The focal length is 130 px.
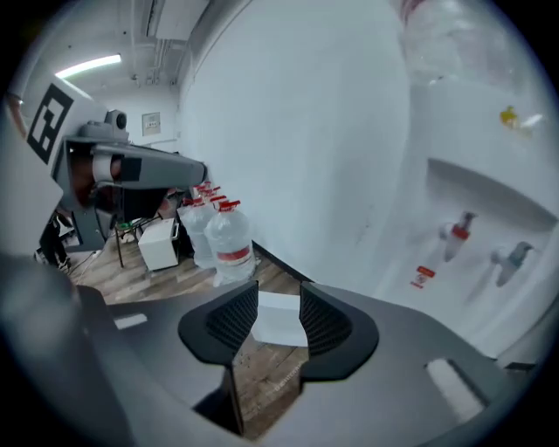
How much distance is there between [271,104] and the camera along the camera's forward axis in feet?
1.74

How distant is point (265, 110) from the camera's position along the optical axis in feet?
1.87

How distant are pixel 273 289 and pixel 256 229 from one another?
447 millimetres

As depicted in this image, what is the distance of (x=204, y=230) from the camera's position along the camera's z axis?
0.67 metres

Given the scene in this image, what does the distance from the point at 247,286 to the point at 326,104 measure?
0.57m

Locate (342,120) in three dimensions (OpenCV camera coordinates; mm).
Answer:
(212, -332, 360)

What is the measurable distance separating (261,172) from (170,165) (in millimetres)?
694

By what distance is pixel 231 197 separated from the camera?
1148 millimetres

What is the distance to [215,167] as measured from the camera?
1224 mm

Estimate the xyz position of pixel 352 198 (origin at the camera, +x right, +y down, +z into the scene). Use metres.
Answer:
(0.260, -0.071, 0.437)

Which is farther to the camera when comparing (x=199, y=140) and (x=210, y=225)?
(x=199, y=140)

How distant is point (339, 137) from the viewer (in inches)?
15.52

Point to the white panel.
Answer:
[279, 322]

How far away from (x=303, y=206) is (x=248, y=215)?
1.735 feet

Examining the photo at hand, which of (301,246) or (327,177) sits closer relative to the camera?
(327,177)

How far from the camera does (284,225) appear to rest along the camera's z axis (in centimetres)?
75.0

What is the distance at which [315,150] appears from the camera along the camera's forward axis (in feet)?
1.56

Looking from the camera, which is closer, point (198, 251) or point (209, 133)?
point (198, 251)
